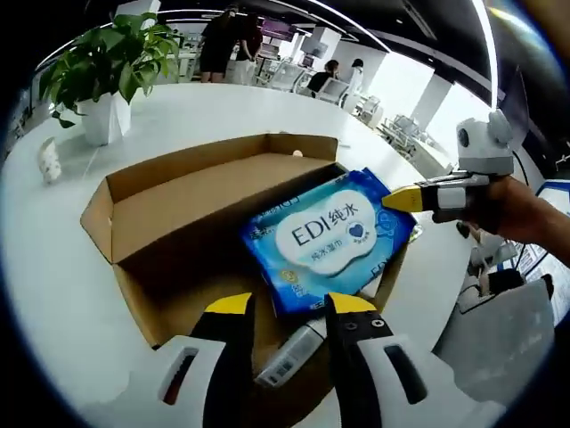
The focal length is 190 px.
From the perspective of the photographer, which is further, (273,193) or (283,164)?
(283,164)

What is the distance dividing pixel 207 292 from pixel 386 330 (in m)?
0.173

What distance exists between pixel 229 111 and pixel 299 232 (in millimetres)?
494

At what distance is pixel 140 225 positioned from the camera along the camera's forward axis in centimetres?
12.4

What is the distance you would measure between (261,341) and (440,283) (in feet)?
1.297

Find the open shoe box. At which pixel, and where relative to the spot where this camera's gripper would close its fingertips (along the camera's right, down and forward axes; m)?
(178,209), offset (-0.098, -0.053, 0.022)

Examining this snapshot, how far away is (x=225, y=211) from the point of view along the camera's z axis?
155 mm

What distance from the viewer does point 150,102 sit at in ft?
1.393

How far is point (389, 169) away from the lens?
23.69 inches

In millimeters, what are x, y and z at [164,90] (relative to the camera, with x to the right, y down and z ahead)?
(-531, -508, 523)

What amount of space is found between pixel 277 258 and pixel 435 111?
5.542m

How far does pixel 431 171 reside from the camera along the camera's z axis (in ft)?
5.970

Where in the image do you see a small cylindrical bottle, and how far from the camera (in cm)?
(289, 353), 13.5 cm

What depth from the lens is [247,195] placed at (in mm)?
167

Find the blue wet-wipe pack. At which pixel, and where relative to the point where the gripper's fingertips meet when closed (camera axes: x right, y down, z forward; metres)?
(329, 239), offset (0.038, -0.026, 0.047)

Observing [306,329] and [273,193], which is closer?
[306,329]

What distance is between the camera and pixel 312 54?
9.341 feet

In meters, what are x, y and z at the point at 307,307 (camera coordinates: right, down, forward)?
(0.013, 0.078, 0.141)

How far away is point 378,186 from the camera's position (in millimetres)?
201

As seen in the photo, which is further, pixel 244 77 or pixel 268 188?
pixel 244 77
